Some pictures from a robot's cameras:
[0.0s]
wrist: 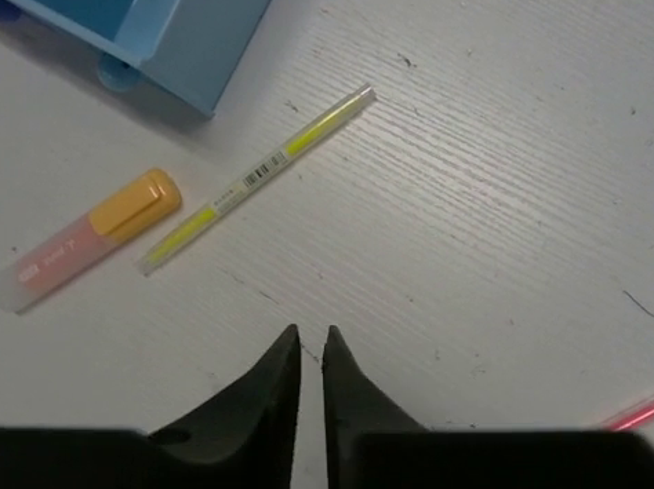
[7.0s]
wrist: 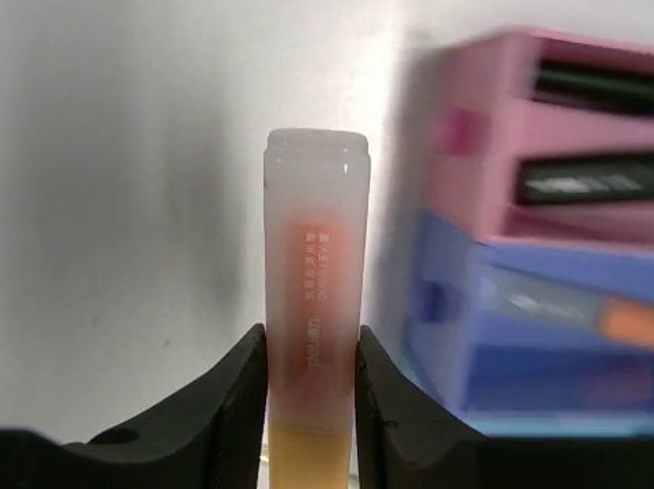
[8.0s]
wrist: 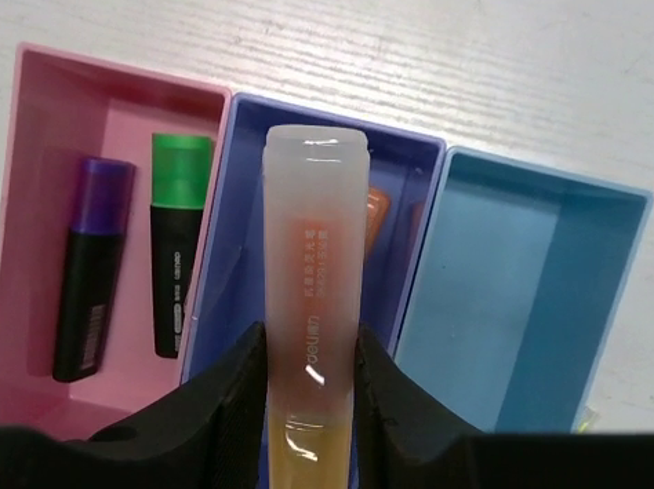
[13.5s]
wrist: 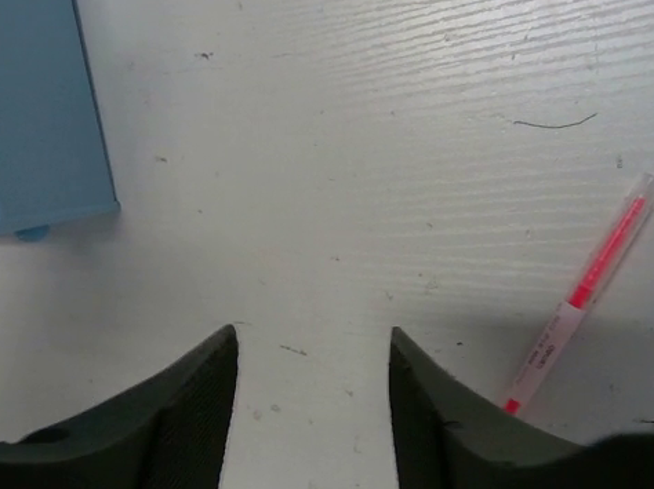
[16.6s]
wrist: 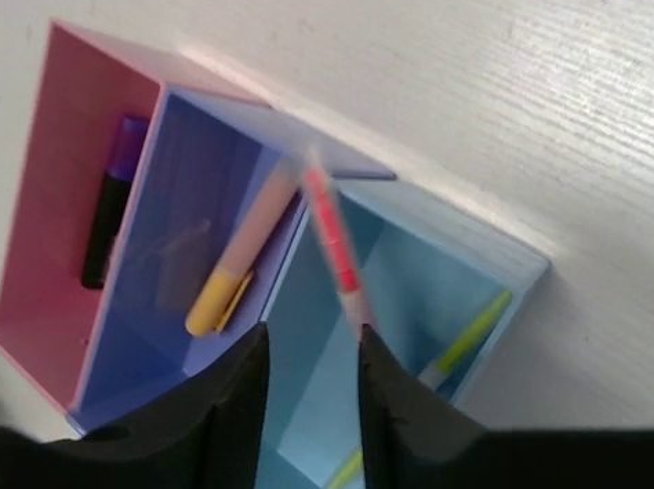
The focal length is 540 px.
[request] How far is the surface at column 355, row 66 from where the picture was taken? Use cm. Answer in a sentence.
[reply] The camera sees the surface at column 355, row 66 at a depth of 24.6 centimeters.
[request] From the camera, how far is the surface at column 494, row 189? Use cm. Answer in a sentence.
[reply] The surface at column 494, row 189 appears at a camera distance of 22.1 centimeters.
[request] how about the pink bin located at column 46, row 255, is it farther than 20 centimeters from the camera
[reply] Yes.
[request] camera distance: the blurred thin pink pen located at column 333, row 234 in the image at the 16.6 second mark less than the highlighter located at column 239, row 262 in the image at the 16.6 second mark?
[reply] Yes.
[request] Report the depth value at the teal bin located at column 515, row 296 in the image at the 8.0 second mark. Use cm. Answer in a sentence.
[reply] The camera is separated from the teal bin located at column 515, row 296 in the image at the 8.0 second mark by 26.0 centimeters.
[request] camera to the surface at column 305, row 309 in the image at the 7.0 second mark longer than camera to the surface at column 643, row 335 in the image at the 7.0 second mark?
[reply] No.
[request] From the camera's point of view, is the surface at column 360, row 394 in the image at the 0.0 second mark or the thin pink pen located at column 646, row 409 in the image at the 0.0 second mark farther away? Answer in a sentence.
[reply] Given the thin pink pen located at column 646, row 409 in the image at the 0.0 second mark and the surface at column 360, row 394 in the image at the 0.0 second mark, the farther one from the lens is the thin pink pen located at column 646, row 409 in the image at the 0.0 second mark.
